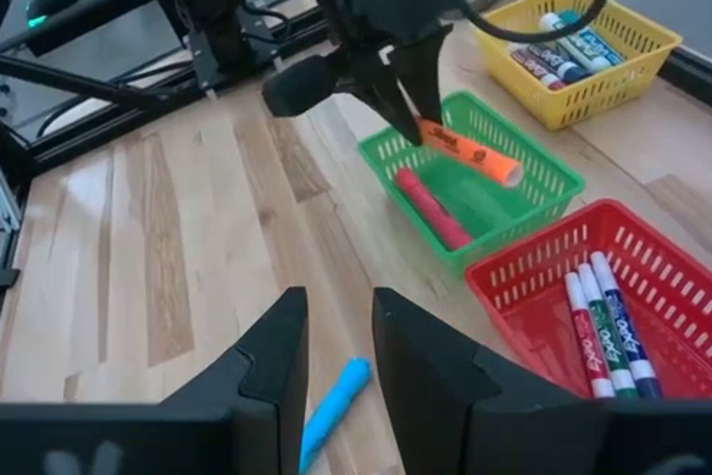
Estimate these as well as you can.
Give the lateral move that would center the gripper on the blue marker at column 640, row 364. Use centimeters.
Right by 19.6 centimetres

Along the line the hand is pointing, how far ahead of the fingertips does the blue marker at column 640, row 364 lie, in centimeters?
13.4 centimetres

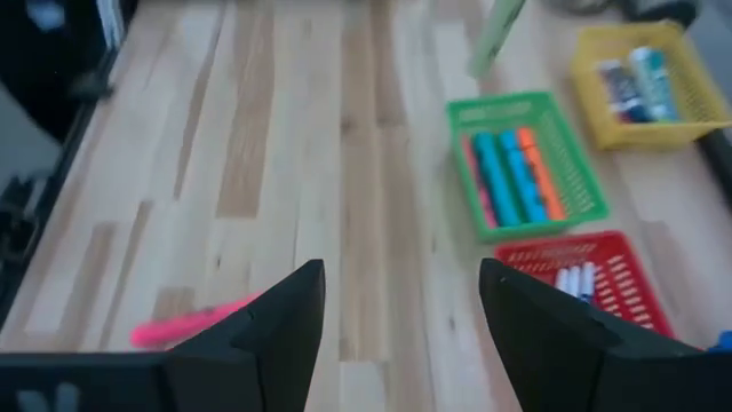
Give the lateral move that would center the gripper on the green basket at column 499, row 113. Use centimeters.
Right by 13.0 centimetres

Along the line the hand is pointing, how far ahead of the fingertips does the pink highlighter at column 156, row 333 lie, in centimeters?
16.7 centimetres

